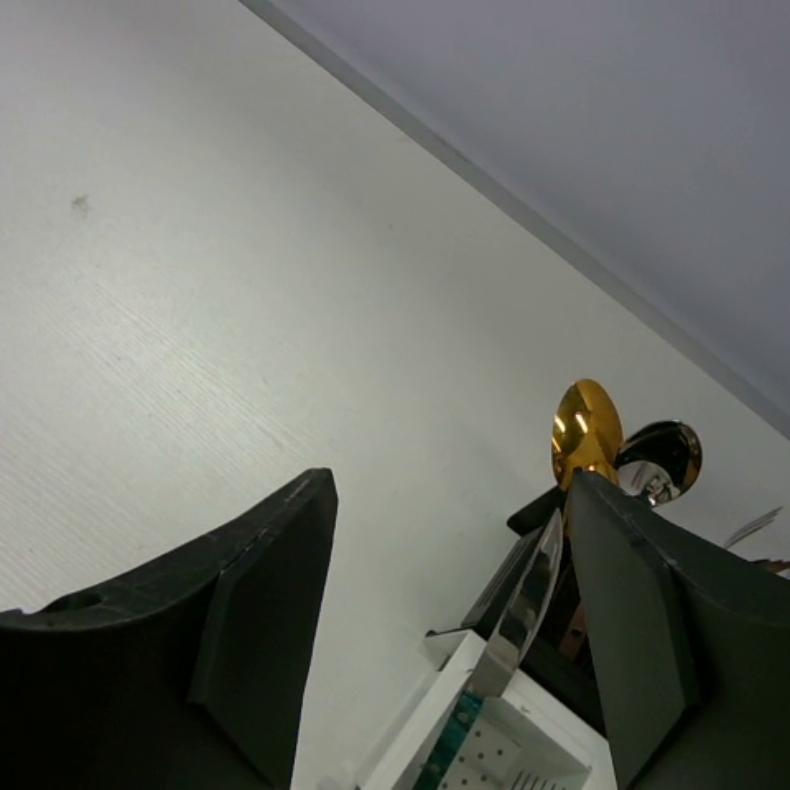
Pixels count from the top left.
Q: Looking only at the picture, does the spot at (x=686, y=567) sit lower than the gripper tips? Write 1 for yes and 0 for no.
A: 1
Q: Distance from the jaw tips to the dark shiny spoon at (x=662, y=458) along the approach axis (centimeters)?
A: 10.2 cm
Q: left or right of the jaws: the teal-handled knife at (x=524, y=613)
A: right
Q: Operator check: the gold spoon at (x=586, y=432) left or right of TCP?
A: right
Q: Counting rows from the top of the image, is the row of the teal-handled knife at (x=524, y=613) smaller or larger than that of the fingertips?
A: larger
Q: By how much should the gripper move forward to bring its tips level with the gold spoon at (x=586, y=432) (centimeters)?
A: 12.7 cm
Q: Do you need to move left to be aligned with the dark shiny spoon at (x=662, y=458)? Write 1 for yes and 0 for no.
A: 0
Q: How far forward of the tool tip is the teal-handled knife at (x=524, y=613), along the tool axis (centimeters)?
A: 3.6 cm
